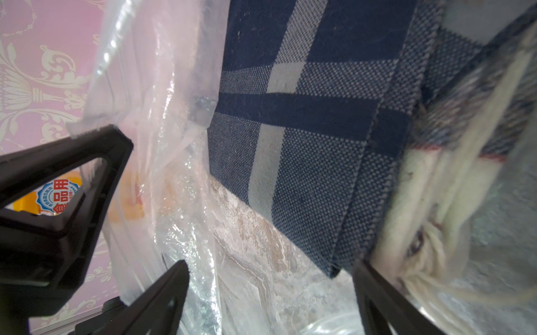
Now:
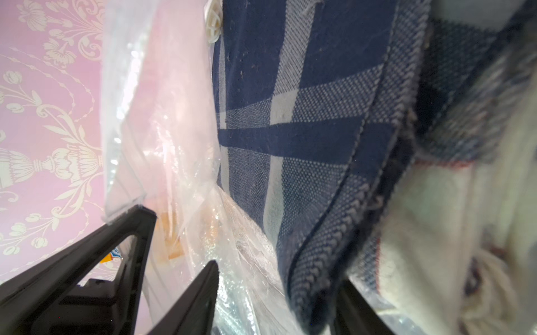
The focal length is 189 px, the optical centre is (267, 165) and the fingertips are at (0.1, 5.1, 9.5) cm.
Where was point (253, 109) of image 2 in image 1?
[247, 74]
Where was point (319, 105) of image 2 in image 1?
[328, 81]
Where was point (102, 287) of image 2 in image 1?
[44, 218]
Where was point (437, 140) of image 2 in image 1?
[416, 127]
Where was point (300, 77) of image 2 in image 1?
[309, 50]
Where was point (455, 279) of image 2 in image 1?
[404, 240]
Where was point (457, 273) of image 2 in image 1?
[407, 236]
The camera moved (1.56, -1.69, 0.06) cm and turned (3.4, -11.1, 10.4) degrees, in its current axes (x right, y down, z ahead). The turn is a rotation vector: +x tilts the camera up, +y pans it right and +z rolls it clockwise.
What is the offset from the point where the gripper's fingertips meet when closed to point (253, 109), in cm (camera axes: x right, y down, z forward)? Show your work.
Same point in image 1: (247, 74)
Lens distortion: small, but non-square pixels can throw off triangulation
Depth ≈ 17.8 cm
Right of the camera ≈ -1.4 cm
Down from the camera ≈ -4.9 cm
From the fingertips = (right, down, depth) - fingertips = (-1.4, -4.9, 17.8) - (0.1, 5.1, 9.5) = (-1.5, -10.0, 8.3) cm
Would the fingertips close on that exact spot? no
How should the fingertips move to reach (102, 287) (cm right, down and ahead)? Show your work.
Same point in image 1: (44, 218)
Lens distortion: small, but non-square pixels can throw off triangulation
Depth ≈ 12.7 cm
Right of the camera ≈ -11.2 cm
Down from the camera ≈ 7.7 cm
From the fingertips = (right, down, depth) - fingertips = (-11.2, 7.7, 12.7) - (0.1, 5.1, 9.5) = (-11.3, 2.6, 3.2) cm
Would the fingertips close on that exact spot? no
